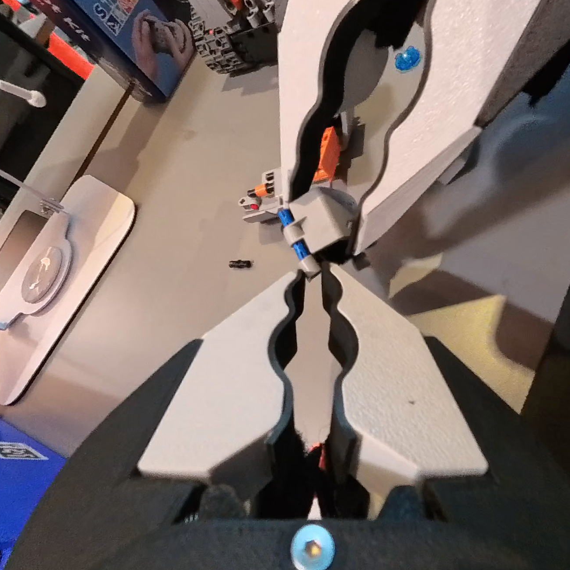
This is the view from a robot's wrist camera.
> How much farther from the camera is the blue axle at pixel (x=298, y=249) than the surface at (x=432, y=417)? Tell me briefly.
Close to 8.1 cm.
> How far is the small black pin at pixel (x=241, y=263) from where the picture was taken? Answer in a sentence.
I'd estimate 24.1 cm.
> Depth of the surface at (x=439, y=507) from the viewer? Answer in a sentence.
It's 5.4 cm away.
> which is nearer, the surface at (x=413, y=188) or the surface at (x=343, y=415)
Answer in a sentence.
It looks like the surface at (x=343, y=415) is nearer.
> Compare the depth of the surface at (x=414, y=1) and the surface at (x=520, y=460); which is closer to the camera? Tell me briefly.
The surface at (x=520, y=460), it seems.
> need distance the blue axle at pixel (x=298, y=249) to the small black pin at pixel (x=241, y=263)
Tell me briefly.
Around 9.7 cm.
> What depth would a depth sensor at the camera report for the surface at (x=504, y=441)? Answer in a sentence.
It's about 6.2 cm away.
